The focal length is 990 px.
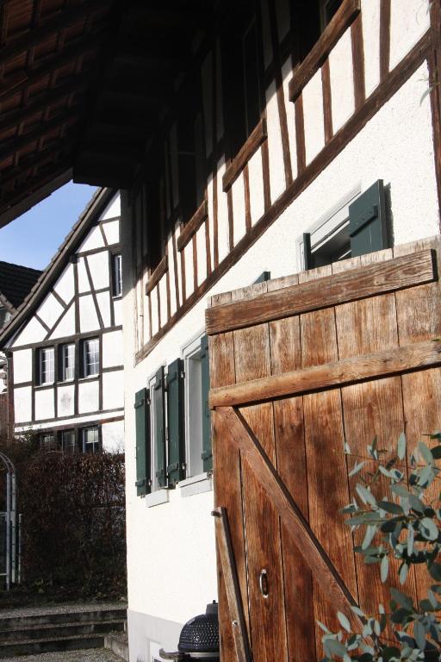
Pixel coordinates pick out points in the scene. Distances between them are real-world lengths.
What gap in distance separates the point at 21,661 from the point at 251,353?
8.99 metres

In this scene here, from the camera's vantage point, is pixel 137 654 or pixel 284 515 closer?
pixel 284 515

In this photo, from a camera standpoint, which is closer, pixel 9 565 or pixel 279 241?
pixel 279 241

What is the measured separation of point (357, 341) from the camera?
398cm

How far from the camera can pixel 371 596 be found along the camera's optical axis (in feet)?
12.4

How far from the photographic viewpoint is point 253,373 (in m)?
4.46

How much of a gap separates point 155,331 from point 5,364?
1884 centimetres

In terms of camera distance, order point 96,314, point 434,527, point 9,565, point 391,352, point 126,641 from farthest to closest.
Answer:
point 96,314
point 9,565
point 126,641
point 391,352
point 434,527

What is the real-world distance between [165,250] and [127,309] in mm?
1881

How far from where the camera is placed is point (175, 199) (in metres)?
9.51

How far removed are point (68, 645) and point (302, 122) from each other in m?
9.30

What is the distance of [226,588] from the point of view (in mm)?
4418

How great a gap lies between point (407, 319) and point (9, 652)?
1042cm

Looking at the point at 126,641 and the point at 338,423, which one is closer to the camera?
the point at 338,423

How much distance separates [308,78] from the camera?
5957 mm

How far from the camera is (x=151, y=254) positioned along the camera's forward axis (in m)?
10.5

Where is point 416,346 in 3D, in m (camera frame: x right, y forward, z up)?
(0.74, 3.71, -0.06)

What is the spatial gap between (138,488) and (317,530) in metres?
6.66

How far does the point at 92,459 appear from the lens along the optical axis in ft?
64.2

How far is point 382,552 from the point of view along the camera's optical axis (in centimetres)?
266

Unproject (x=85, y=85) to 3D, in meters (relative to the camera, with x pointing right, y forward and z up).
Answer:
(-1.30, 9.52, 2.36)

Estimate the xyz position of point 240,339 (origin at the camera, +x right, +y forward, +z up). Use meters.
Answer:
(0.09, 4.54, -0.04)

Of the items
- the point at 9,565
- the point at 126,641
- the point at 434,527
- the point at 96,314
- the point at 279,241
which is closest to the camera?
the point at 434,527
